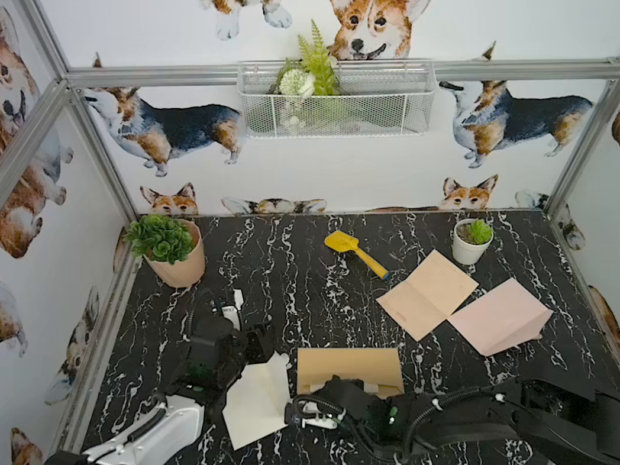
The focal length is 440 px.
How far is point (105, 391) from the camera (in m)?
0.917
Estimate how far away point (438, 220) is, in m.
1.244
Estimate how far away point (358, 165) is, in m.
1.166
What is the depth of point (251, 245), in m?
1.182
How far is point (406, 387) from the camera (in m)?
0.918
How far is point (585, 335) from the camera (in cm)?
99.8
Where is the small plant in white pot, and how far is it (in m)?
(471, 236), 1.061 m
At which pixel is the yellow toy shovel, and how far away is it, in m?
(342, 242), 1.151 m
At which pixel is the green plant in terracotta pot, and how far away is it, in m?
(172, 248), 0.960 m
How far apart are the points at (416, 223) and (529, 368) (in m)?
0.753
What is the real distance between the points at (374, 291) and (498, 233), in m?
0.398
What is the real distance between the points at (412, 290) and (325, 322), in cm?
23.2
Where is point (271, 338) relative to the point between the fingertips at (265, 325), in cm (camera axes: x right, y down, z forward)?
1.9, 1.7, -4.6
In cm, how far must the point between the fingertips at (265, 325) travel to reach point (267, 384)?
13.9
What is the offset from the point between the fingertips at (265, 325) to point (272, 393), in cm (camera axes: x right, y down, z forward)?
1.3, 14.1, 1.1
